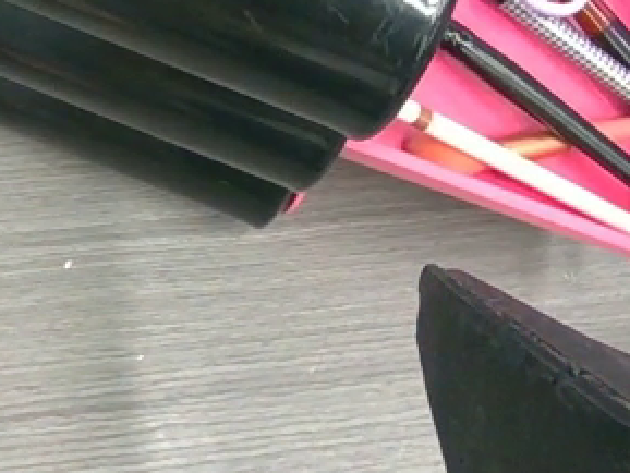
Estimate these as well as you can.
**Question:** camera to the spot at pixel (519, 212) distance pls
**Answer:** 343 mm

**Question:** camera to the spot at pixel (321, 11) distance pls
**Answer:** 213 mm

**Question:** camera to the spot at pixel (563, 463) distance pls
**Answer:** 104 mm

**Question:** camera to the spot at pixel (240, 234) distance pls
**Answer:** 385 mm

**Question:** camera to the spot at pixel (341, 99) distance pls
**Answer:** 230 mm

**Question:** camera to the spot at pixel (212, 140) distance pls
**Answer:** 296 mm

